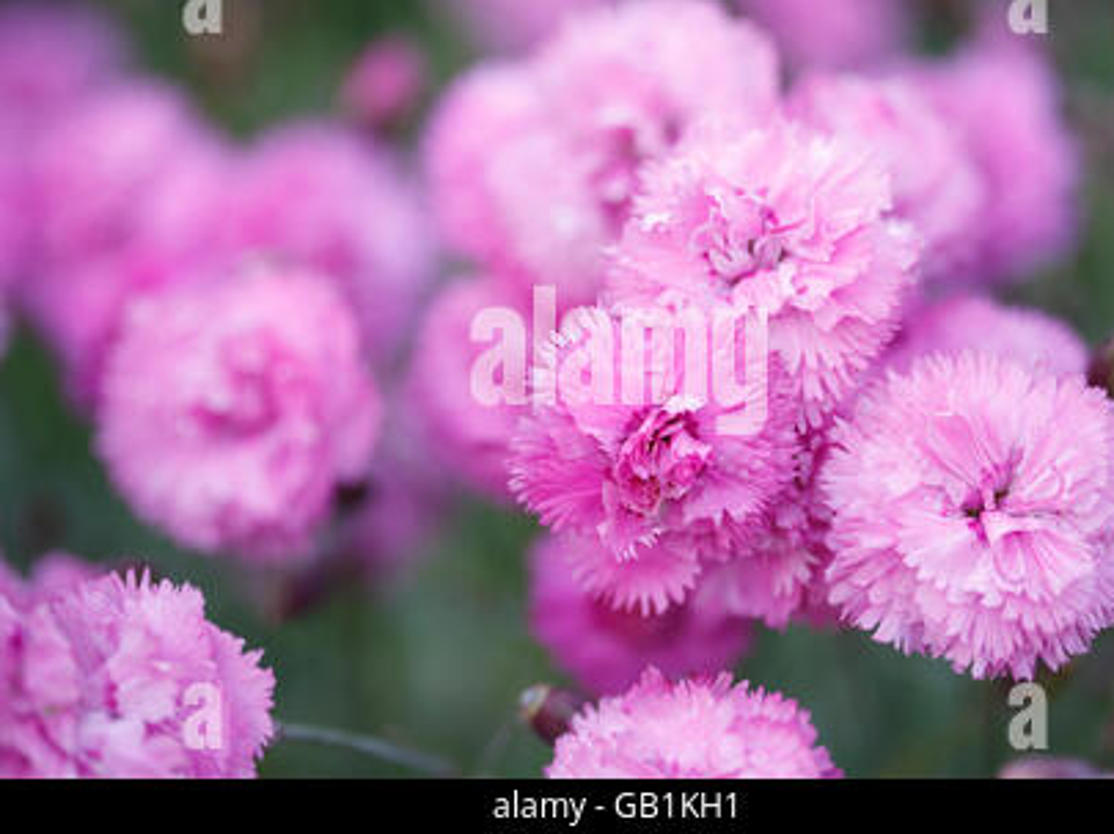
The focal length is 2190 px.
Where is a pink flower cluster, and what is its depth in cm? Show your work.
Pixel: (691, 736)
Edge pixels: (557, 741), (815, 736)
Apparent span = √((815 - 557)² + (741 - 736)²) = 258 px
True span ≈ 3.5 cm
Depth = focal length × true span / apparent span = 2190 × 3.5 / 258 = 29.7 cm
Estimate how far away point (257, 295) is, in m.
0.374
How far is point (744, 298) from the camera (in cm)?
30.6
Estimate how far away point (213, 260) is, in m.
0.411
